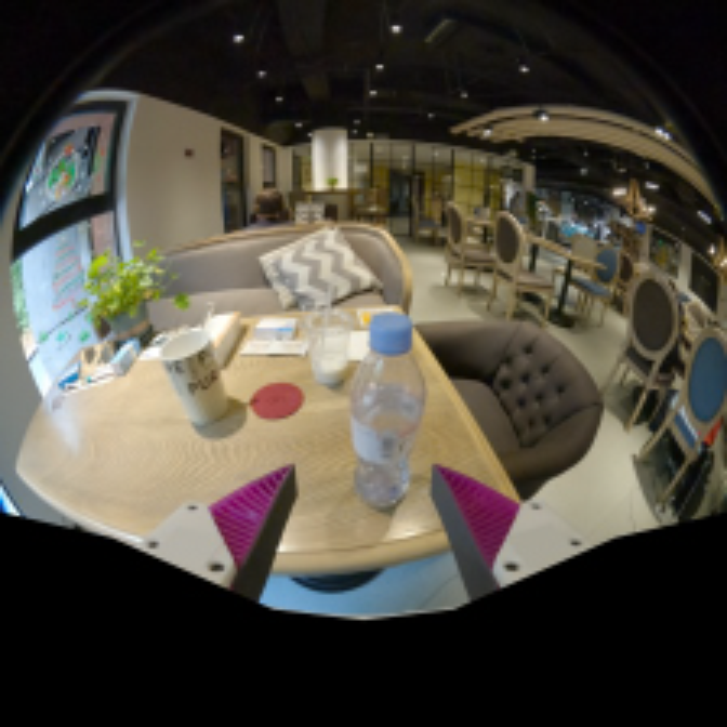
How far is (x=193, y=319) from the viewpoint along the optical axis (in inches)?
48.38

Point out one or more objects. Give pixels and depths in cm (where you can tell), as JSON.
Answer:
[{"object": "sofa", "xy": [228, 267], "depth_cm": 146.1}, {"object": "round wooden counter", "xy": [131, 455]}, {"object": "blue cap", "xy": [391, 335], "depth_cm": 19.5}]

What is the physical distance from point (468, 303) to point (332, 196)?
303.7 centimetres

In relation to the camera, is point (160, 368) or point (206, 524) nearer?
point (206, 524)

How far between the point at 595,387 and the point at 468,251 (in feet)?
8.804

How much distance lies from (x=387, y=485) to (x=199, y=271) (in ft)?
5.603

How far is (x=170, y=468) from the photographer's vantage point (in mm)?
314

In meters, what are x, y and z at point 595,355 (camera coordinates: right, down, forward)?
(2.031, -0.058, 1.868)

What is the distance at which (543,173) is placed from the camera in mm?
4625

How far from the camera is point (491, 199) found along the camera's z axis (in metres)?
5.423

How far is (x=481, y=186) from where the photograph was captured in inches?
207.42

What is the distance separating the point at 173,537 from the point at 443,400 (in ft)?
1.430

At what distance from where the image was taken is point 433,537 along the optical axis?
0.261m

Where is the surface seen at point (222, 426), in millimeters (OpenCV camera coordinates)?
(-222, 101, 394)

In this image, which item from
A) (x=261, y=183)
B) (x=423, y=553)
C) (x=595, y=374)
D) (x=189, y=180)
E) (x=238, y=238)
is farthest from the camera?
(x=261, y=183)

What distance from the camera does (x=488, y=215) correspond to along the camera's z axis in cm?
482.8

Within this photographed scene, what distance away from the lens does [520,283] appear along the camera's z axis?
6.658 ft

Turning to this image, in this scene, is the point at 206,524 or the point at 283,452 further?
the point at 283,452
